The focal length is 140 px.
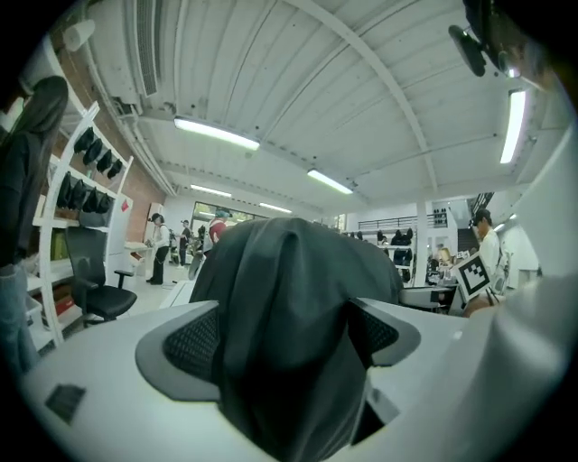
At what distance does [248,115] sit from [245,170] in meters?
1.792

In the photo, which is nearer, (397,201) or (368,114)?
(368,114)

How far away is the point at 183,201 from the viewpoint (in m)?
4.241

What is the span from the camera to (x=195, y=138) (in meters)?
2.085

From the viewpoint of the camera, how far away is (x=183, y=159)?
277.0cm

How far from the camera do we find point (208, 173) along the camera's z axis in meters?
3.486

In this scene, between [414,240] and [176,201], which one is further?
[176,201]

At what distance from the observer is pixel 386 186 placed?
9.609 ft

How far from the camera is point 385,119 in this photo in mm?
1304

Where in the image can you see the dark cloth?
[290,290]

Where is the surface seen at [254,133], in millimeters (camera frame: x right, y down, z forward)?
(-595, -1661, 2006)

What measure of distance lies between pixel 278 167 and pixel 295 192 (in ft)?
4.693

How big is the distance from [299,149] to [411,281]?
360.0 cm

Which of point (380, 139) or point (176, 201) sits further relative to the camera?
point (176, 201)

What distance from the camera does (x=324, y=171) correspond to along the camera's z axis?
294.3 centimetres

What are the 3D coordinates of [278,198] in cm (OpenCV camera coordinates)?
(-36.9, -115.8, 468.4)

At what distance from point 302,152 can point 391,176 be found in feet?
6.616

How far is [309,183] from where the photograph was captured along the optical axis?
356.3 centimetres
